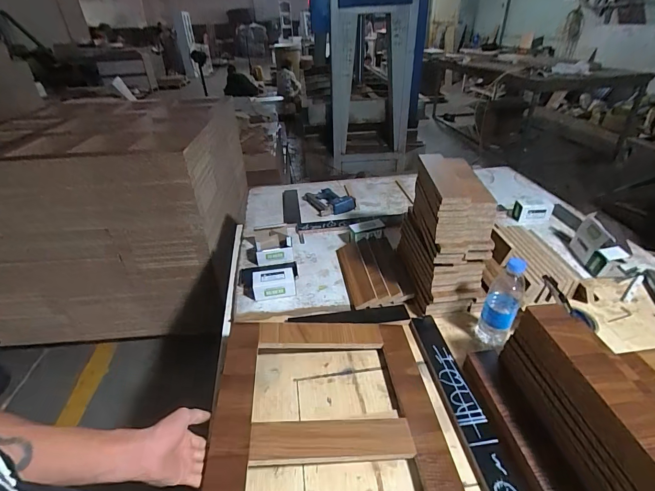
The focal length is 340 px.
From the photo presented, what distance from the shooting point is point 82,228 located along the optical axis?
1.467 m

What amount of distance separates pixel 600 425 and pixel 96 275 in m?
1.843

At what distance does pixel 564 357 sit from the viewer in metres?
0.541

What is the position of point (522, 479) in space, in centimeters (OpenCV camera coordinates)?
(30.1, 36.3, 53.0)

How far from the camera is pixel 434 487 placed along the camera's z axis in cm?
53.0

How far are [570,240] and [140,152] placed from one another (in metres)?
1.616

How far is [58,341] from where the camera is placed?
181.8 centimetres

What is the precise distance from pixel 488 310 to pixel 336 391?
0.381 meters

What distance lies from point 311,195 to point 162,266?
0.781 metres

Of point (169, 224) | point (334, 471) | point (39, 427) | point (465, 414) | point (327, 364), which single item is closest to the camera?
point (39, 427)

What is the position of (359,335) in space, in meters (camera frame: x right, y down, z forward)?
(0.073, 0.203, 0.774)

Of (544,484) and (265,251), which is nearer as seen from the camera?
(544,484)

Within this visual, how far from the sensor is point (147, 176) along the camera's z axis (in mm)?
1374

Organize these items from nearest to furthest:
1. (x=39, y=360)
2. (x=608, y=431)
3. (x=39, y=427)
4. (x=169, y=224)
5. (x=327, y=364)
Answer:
1. (x=39, y=427)
2. (x=608, y=431)
3. (x=327, y=364)
4. (x=169, y=224)
5. (x=39, y=360)

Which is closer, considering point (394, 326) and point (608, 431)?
point (608, 431)

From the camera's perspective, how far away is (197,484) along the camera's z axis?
0.497 metres

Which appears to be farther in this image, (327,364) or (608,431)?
(327,364)

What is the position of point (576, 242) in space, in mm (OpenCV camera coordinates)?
(770, -8, 1057)

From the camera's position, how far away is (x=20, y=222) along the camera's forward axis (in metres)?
1.427

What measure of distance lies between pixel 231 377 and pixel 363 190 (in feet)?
3.598

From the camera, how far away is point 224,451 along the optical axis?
531mm

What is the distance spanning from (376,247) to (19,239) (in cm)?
152.2

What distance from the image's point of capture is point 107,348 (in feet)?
6.169
